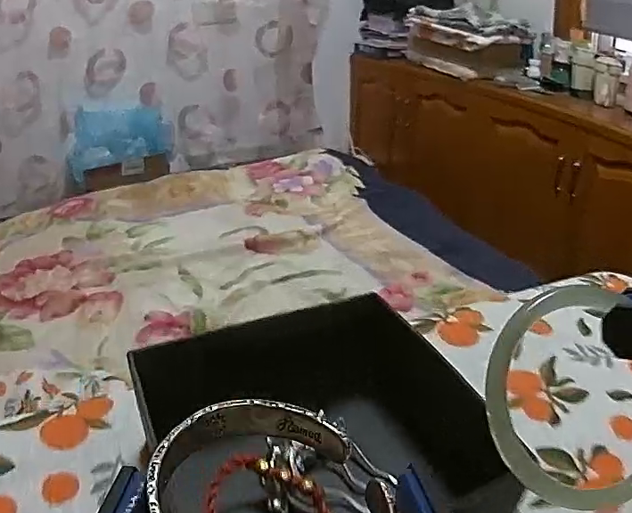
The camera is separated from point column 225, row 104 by seven feet.
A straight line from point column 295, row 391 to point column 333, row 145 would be seven feet long.
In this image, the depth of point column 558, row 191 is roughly five feet.
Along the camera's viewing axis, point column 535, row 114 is five feet out.
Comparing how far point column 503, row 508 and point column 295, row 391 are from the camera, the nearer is point column 503, row 508.
